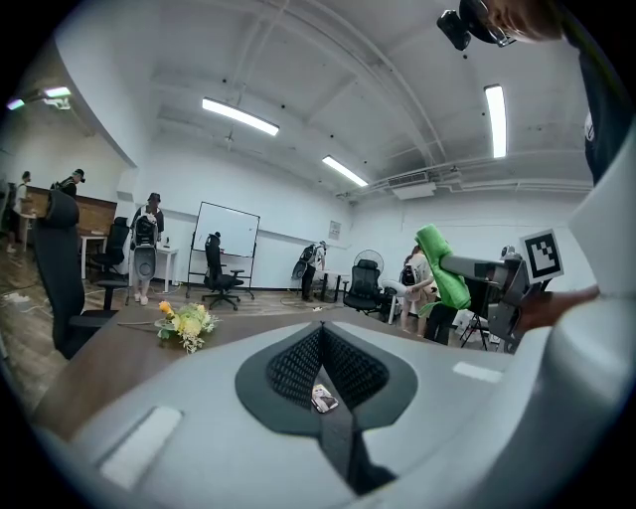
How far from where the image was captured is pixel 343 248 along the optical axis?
4.765m

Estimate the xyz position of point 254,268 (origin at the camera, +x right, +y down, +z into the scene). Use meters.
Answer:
(-1.445, 0.419, 3.161)

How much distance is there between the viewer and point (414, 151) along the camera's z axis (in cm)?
241.4

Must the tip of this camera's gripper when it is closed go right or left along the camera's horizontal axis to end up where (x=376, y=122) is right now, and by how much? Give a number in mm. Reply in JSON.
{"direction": "right", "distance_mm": 954}

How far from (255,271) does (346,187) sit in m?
3.338

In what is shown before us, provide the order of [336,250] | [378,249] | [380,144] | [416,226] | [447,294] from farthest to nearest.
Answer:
[336,250], [378,249], [416,226], [380,144], [447,294]

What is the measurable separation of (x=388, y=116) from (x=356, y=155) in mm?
1136

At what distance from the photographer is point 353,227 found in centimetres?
481.7

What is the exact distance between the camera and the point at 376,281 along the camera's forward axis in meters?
2.576

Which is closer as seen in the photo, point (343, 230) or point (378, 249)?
point (378, 249)

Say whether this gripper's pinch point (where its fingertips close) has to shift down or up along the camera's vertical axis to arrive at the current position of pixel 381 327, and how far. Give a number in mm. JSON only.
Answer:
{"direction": "down", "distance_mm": 348}

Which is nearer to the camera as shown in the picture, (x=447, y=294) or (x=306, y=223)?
(x=447, y=294)

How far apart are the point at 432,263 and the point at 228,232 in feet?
10.181

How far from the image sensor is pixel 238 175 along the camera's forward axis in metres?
2.797

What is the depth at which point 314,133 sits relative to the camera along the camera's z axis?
2401 mm

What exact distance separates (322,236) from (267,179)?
2.068 m

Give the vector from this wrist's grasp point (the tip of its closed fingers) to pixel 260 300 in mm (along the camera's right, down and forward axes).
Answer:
(-1153, 930, 2603)

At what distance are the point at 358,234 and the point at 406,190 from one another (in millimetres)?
1999

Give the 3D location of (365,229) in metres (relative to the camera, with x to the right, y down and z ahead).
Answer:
(1.377, -0.640, 4.434)

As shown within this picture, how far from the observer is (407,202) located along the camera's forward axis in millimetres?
3461

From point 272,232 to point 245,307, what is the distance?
5.782 feet

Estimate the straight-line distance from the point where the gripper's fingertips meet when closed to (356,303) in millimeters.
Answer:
2384

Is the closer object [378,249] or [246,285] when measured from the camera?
[246,285]

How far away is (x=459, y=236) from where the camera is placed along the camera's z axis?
244.2 cm

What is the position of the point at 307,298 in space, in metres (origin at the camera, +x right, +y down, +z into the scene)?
(-0.284, 1.116, 3.327)

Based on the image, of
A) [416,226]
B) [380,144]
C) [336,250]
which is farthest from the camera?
[336,250]

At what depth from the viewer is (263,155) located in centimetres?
293.3
